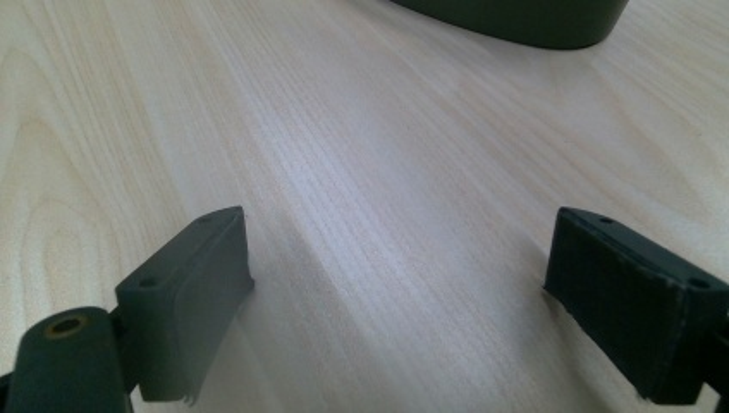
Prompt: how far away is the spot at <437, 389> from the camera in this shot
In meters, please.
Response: ~0.089 m

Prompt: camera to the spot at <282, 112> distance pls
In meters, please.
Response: ~0.130 m

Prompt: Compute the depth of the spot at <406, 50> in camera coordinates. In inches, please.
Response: ~5.7 in

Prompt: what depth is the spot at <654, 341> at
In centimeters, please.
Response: ~6.2 cm

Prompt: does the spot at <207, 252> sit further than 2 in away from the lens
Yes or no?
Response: yes

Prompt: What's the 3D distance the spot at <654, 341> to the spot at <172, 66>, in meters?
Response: ~0.164 m

